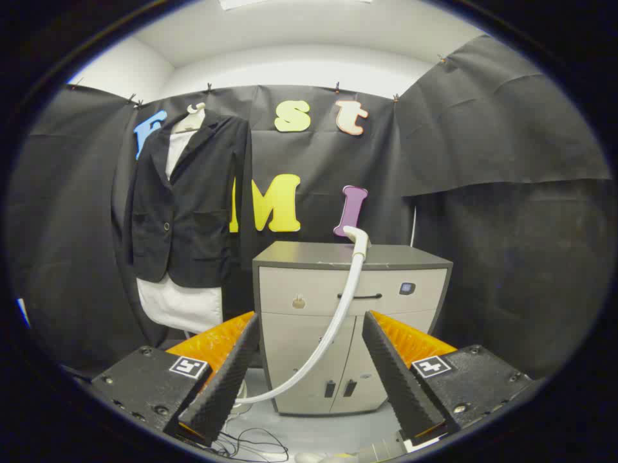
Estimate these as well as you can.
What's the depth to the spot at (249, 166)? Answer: 62.8cm
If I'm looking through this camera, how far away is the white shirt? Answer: 46.8cm
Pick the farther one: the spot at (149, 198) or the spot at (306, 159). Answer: the spot at (306, 159)
